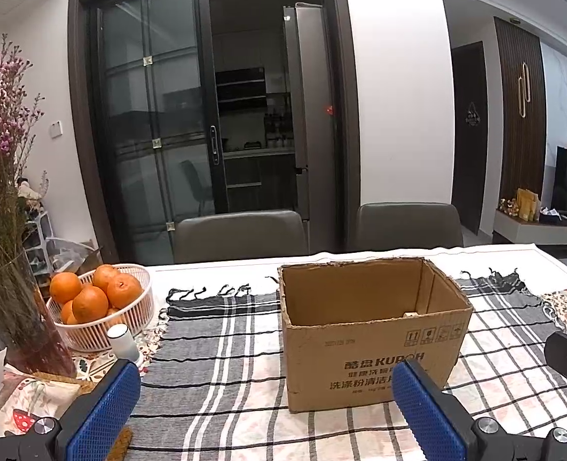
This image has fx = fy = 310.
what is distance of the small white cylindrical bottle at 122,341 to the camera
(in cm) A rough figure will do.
approximately 42 centimetres
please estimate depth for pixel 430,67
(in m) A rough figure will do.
approximately 1.39 metres
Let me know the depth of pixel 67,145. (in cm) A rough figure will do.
approximately 143 centimetres
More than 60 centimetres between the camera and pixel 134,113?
yes
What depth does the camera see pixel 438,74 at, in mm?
approximately 1400 millimetres
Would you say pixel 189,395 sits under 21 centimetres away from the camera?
no
